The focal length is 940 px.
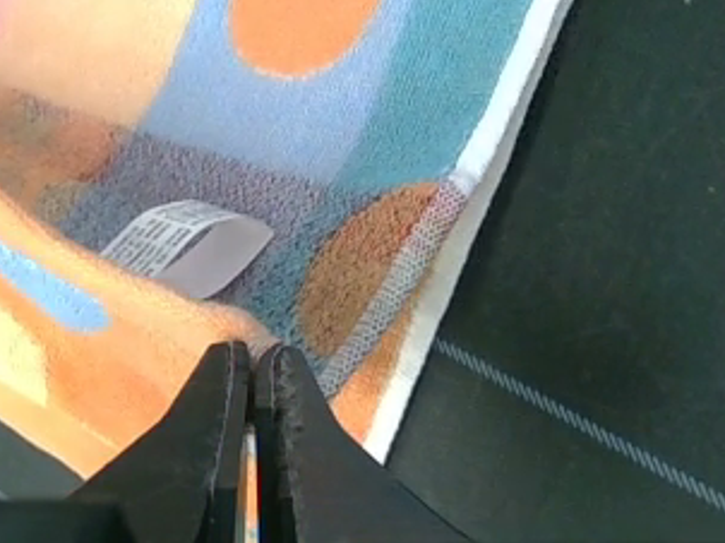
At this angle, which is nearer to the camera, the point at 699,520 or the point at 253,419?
the point at 253,419

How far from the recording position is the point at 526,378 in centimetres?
22.1

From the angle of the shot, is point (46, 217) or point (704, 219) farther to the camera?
point (46, 217)

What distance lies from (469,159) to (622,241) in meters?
0.04

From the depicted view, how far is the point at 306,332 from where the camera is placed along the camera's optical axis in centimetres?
21.9

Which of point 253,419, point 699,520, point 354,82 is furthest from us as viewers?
point 354,82

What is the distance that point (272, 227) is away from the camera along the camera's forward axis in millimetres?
230

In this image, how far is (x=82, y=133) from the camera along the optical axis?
25.1 cm

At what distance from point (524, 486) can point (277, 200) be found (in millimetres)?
89

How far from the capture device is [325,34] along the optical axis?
23.4 centimetres

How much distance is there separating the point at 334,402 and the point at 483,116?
7.6 cm

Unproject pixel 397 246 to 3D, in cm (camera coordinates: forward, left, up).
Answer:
(21.7, -0.8, 0.6)

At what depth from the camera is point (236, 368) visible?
0.13 m

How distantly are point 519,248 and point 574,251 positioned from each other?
12mm

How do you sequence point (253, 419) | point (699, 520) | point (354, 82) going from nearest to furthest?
point (253, 419), point (699, 520), point (354, 82)

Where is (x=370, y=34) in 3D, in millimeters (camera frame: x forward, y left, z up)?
(229, -2, 57)

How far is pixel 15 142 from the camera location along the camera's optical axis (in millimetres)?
250

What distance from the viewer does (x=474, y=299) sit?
22.6 centimetres

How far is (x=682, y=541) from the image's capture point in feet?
0.68

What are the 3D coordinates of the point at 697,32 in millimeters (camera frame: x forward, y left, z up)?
(209, -72, 52)

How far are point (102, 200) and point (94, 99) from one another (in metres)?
0.03

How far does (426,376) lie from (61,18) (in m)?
0.14
